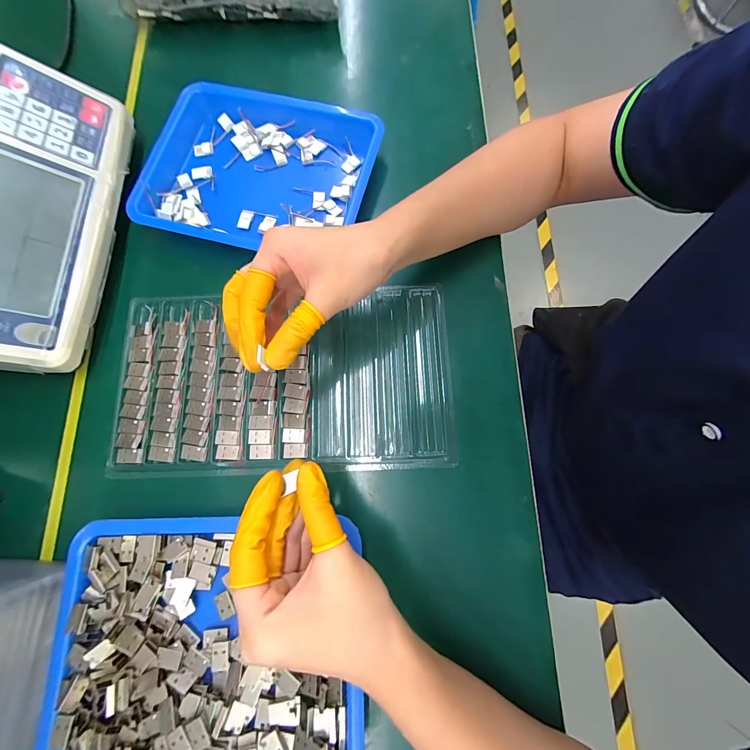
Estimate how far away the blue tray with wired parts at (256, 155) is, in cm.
31.9
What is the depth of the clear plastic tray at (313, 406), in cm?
28.8
